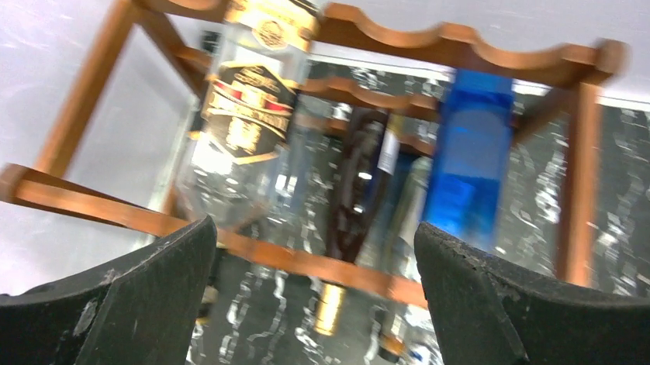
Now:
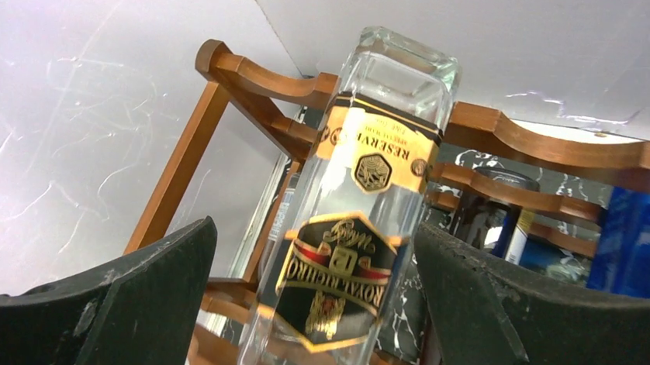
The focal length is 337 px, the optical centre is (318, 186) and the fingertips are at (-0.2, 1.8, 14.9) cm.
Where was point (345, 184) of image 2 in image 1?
[251, 41]
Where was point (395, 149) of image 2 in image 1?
[286, 18]
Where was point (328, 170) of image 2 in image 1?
[238, 30]
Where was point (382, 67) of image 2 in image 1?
out of view
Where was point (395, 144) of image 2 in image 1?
[286, 15]
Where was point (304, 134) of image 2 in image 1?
[208, 63]
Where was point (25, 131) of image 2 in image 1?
out of view
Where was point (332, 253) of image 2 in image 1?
[245, 90]
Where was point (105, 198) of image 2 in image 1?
[10, 113]
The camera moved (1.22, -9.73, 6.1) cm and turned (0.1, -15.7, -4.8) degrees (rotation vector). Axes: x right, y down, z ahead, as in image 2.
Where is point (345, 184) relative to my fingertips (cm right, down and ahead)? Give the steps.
Same point in image 1: (251, 41)
Lens distortion: small
Corrected for the turn = (251, 41) rotated by (-0.1, 15.7, 4.8) degrees = (356, 42)
Shift in y = 42 - 184 = -142 px
Pixels from centre = 42 - 186 = -144 px
Depth = (focal length · move down - pixels from centre · move ahead) / shift = (337 · (-9.73) - (-144) · 6.1) / (-142) = (-3279.01 - (-878.4)) / (-142) = -2400.61 / (-142) = 16.9 cm
Right of the camera = (x - centre x) · depth / focal length = (345 - 318) · 16.9 / 337 = 1.4 cm
Down from the camera = (y - centre y) · depth / focal length = (184 - 186) · 16.9 / 337 = -0.1 cm
From the fingertips = (right, down, depth) - fingertips = (1.4, -0.1, 16.9) - (-0.2, 1.8, 14.9) = (1.6, -1.9, 2.0) cm
Would closing now pinch that exact spot? no
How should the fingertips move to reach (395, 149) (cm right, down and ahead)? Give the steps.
Same point in image 1: (286, 18)
Lens distortion: small
Corrected for the turn = (286, 18) rotated by (-0.1, 15.7, 4.8) degrees = (394, 18)
Shift in y = 18 - 149 = -131 px
Pixels from centre = 18 - 186 = -168 px
Depth = (focal length · move down - pixels from centre · move ahead) / shift = (337 · (-9.73) - (-168) · 6.1) / (-131) = (-3279.01 - (-1024.8)) / (-131) = -2254.21 / (-131) = 17.2 cm
Right of the camera = (x - centre x) · depth / focal length = (395 - 318) · 17.2 / 337 = 3.9 cm
Down from the camera = (y - centre y) · depth / focal length = (149 - 186) · 17.2 / 337 = -1.9 cm
From the fingertips = (right, down, depth) - fingertips = (3.9, -1.9, 17.2) - (-0.2, 1.8, 14.9) = (4.1, -3.7, 2.3) cm
Would closing now pinch that exact spot? no
